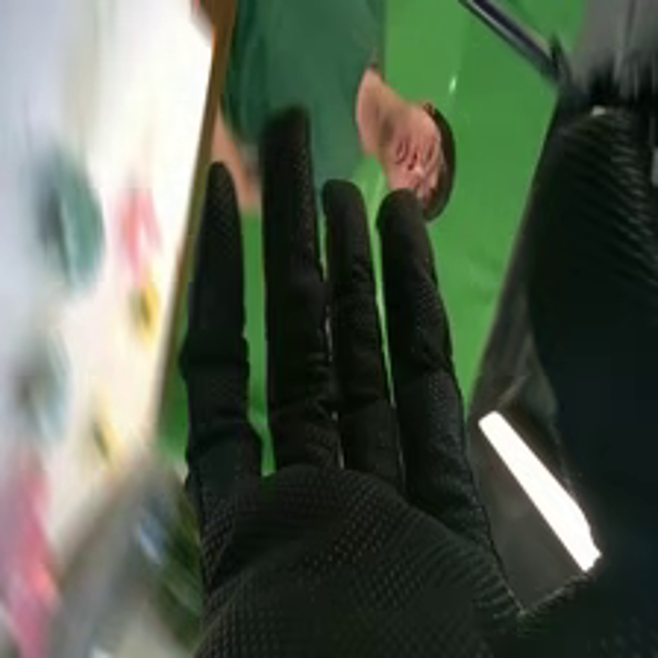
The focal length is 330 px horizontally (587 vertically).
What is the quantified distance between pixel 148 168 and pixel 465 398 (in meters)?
1.332

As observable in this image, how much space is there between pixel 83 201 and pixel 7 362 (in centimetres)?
6.5

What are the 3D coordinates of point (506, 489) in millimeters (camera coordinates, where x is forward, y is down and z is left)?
(2054, 569, -1086)

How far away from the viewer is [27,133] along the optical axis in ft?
0.547

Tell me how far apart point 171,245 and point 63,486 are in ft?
0.572

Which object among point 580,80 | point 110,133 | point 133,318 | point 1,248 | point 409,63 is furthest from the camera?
point 409,63

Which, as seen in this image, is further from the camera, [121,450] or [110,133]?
[121,450]

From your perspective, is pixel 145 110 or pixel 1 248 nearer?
pixel 1 248

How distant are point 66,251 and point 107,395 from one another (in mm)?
147

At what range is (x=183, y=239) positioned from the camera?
41.6 cm

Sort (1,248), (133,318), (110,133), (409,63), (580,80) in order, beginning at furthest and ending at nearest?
(409,63) > (580,80) > (133,318) > (110,133) > (1,248)

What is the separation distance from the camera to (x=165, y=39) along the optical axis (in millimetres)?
275

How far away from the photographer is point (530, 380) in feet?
7.047

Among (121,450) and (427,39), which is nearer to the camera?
(121,450)

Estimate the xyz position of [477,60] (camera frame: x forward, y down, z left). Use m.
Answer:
(1.284, -0.584, -0.565)

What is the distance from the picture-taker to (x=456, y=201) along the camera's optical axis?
4.302 feet

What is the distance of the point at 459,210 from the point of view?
131.5cm

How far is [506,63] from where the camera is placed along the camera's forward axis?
1.300m

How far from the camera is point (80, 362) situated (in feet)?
0.829

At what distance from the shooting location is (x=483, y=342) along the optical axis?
1371mm

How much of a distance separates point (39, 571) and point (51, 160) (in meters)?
0.190

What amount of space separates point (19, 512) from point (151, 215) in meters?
0.165

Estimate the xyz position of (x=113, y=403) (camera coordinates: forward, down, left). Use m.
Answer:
(0.321, 0.042, 0.213)
